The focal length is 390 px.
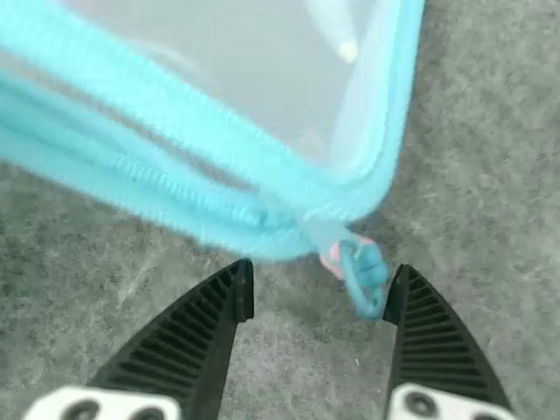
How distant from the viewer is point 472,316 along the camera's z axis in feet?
0.602

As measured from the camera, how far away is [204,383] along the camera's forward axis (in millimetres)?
85

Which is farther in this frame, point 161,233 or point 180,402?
point 161,233

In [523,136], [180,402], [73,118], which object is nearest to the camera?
[180,402]

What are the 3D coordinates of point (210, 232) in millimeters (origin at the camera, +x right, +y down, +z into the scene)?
(-34, 10, 171)

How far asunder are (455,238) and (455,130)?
0.165ft

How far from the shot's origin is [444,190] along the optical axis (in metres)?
0.184

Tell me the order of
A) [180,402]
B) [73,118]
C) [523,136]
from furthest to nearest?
[523,136] → [73,118] → [180,402]

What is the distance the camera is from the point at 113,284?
0.546 feet

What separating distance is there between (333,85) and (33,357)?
17.3cm

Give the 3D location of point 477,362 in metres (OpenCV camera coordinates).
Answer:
(0.042, 0.034, 0.088)

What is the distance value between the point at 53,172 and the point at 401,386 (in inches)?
6.11

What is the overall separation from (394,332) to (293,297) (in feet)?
0.159

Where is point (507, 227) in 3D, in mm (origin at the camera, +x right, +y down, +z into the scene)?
(104, 8, 187)

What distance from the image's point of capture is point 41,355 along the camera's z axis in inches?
6.41

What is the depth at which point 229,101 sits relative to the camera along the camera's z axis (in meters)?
0.174

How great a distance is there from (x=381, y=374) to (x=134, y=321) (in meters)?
0.111

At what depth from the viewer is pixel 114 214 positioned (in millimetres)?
167

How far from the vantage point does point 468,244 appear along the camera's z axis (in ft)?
0.606

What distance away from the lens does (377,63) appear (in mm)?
179

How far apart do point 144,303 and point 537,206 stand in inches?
7.32

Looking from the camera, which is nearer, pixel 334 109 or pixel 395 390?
pixel 395 390

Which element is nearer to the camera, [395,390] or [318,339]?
[395,390]
